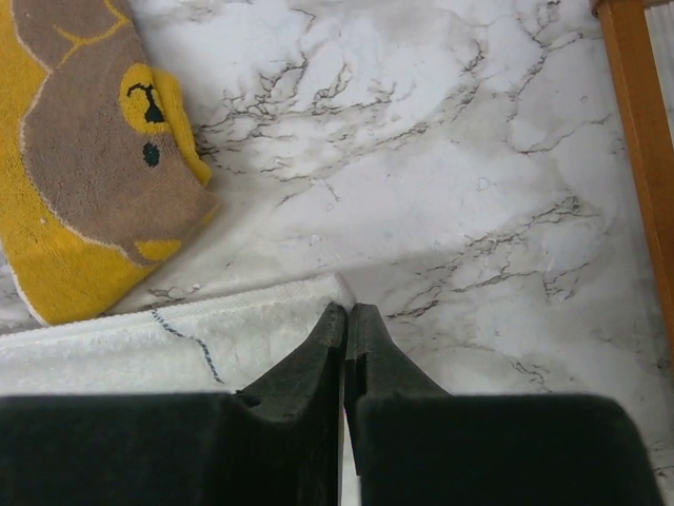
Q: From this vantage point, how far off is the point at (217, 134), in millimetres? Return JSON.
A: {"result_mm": 287}
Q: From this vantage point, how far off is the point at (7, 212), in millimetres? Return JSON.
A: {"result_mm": 264}
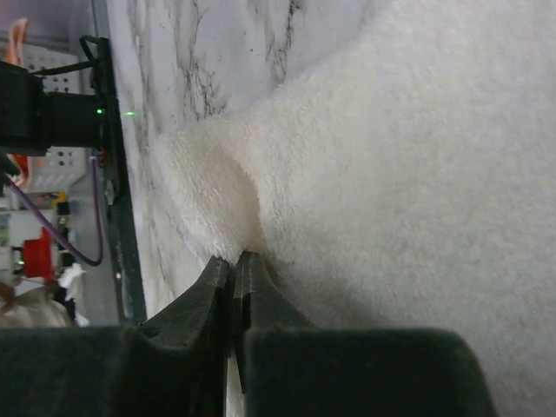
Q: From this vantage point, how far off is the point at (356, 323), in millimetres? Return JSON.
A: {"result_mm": 116}
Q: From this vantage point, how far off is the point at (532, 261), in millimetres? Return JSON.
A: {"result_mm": 82}
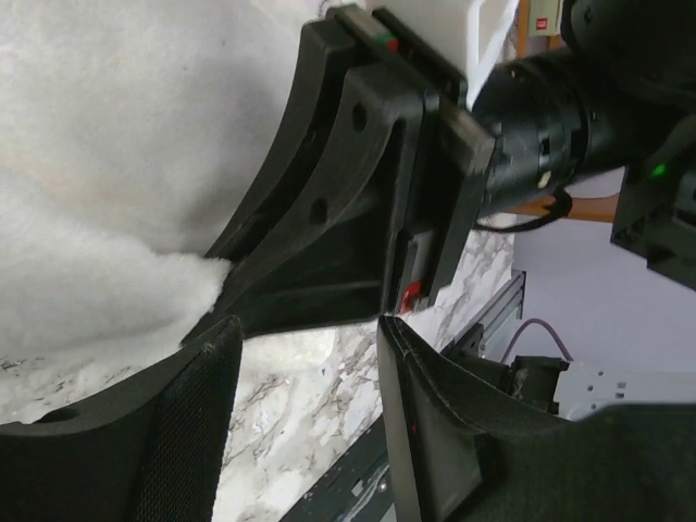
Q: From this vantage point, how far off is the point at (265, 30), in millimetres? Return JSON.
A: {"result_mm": 238}
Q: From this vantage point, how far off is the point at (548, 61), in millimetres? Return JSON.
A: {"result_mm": 175}
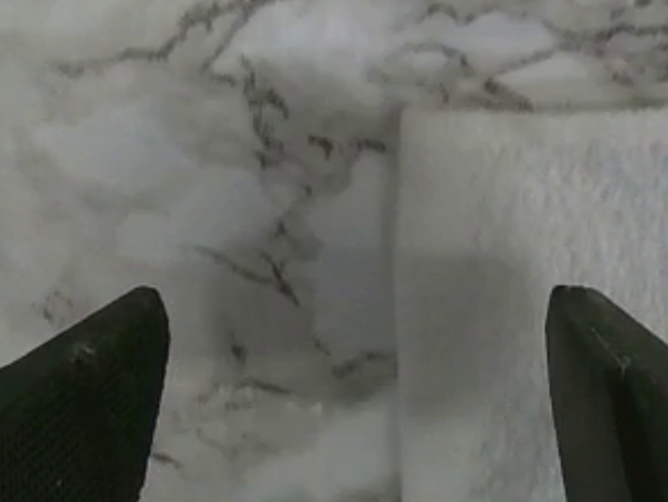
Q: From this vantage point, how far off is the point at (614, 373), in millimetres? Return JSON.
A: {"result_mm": 108}
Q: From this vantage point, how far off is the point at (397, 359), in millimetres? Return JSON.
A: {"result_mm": 173}
